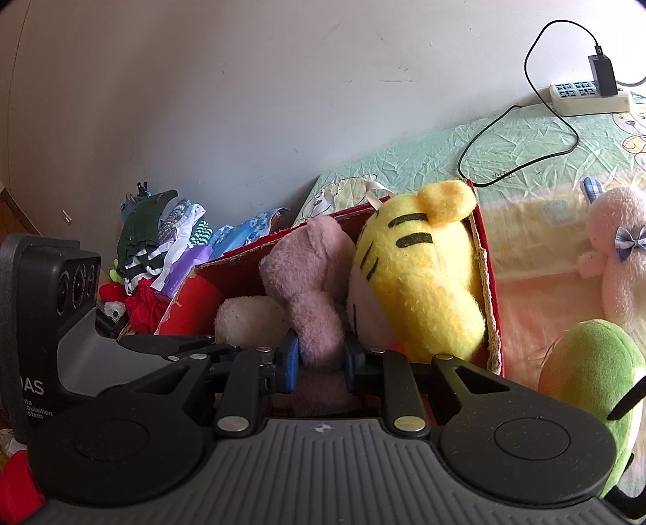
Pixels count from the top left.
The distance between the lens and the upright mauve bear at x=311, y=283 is 5.9 in.
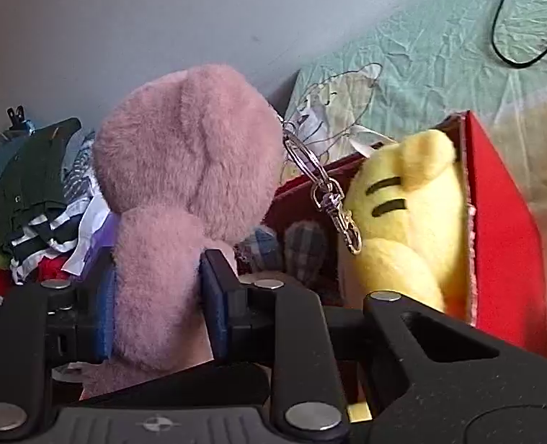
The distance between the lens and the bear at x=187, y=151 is 5.7 in.
